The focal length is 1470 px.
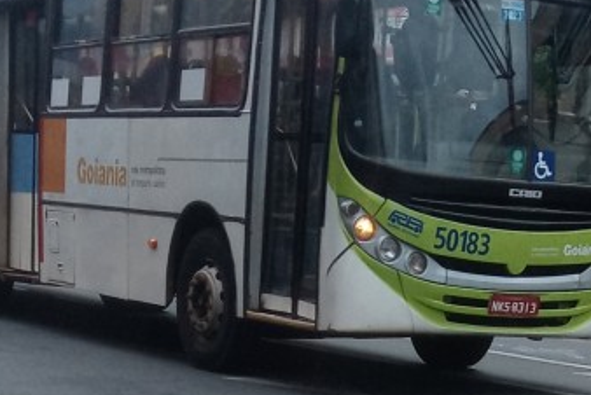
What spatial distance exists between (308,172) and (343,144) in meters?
0.54

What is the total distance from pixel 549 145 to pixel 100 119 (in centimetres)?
451

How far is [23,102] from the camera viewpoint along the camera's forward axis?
1439 centimetres

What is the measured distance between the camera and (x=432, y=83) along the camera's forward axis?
31.9ft

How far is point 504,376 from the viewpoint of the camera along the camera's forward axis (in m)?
12.0

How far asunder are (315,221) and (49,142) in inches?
176

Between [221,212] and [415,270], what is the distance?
195 cm

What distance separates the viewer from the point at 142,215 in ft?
40.1

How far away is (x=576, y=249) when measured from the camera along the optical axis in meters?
10.1

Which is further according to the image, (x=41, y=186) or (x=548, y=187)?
(x=41, y=186)

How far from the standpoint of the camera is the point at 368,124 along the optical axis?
9.72 m

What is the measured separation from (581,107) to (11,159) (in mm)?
6462

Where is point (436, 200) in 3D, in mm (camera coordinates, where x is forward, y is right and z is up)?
(9683, 923, -17)

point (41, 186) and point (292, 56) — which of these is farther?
point (41, 186)

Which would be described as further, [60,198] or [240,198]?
[60,198]

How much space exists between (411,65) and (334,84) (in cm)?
53

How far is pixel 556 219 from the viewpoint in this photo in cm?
1002

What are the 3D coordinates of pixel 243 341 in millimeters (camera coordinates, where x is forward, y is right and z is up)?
(11126, -389, -1088)

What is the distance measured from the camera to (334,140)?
9791 millimetres

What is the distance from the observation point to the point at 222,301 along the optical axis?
11128mm

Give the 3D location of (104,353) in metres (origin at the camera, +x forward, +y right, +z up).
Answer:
(12.66, -1.65, -1.35)
